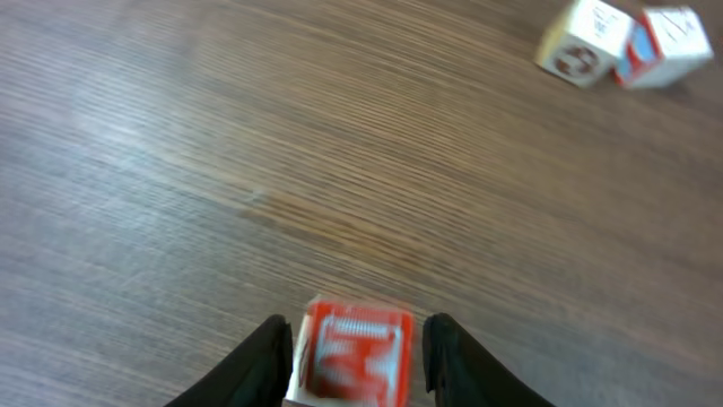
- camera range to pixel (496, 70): 21.4 centimetres
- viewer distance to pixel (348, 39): 20.7 centimetres
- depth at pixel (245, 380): 6.6 centimetres
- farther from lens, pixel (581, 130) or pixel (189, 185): pixel (581, 130)
